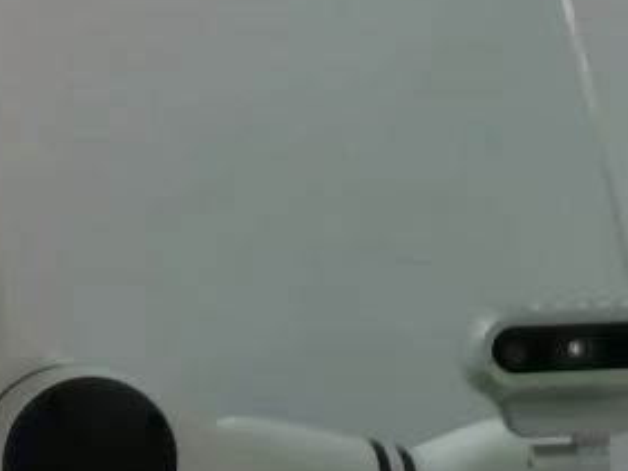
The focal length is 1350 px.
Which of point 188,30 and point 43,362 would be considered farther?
point 188,30

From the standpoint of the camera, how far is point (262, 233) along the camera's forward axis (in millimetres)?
813

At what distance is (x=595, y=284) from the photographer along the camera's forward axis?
0.766 meters

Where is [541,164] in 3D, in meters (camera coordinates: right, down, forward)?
(0.131, -0.042, 0.778)

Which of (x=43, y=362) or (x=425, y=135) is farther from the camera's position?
(x=425, y=135)

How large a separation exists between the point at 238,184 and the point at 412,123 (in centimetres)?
11.1

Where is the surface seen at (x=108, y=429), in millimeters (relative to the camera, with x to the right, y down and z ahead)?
(-72, 68, 480)

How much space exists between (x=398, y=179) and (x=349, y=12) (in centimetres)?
10.4

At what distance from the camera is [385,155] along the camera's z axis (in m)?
0.799

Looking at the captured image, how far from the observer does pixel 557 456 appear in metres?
0.466

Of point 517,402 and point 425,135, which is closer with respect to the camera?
point 517,402

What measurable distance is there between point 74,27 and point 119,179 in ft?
0.318

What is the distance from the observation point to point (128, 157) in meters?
0.836

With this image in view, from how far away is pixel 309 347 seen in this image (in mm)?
801

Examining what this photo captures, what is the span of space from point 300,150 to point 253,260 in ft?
0.232

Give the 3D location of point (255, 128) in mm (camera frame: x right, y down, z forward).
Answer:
(-34, -64, 819)

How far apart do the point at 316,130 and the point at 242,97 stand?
1.95 inches

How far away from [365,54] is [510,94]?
0.090 metres

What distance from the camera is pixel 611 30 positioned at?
2.544 ft

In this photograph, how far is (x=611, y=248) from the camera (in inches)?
30.10

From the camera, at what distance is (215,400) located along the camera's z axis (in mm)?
811
